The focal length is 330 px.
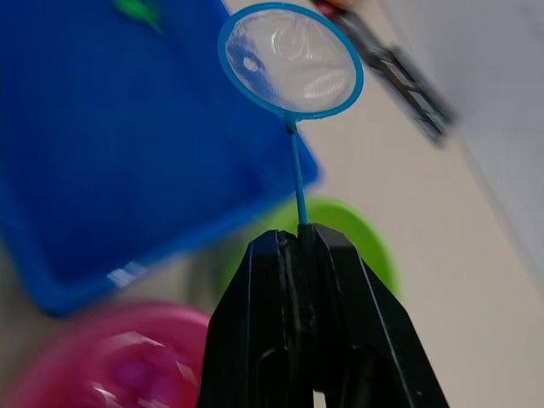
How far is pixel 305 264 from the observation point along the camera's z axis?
7.5 cm

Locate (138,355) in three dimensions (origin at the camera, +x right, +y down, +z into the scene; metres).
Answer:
(-0.076, 0.088, 0.187)

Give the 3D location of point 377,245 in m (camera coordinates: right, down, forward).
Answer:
(0.095, 0.039, 0.300)

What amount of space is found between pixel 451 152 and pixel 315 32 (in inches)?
18.46

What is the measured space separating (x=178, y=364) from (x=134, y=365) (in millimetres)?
24

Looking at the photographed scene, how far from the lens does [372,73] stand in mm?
519

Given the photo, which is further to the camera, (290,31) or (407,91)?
(407,91)

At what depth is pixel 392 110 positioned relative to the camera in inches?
20.11

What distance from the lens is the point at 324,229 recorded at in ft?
0.28

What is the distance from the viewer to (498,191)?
0.55m

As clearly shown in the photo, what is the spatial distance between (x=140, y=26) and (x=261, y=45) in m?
0.19

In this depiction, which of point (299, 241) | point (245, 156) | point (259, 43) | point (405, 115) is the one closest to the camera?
point (299, 241)

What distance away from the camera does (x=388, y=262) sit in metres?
0.30

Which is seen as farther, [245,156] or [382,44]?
[382,44]

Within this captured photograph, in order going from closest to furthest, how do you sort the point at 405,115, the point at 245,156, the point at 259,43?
the point at 259,43, the point at 245,156, the point at 405,115

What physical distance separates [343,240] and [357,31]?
1.810 feet

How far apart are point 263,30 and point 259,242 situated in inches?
5.52

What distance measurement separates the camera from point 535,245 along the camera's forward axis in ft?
1.78

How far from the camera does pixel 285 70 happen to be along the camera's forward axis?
0.17m

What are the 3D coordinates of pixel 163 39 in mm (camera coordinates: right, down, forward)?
(-101, -151, 307)

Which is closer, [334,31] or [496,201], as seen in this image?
[334,31]

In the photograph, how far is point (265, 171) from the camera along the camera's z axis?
278mm
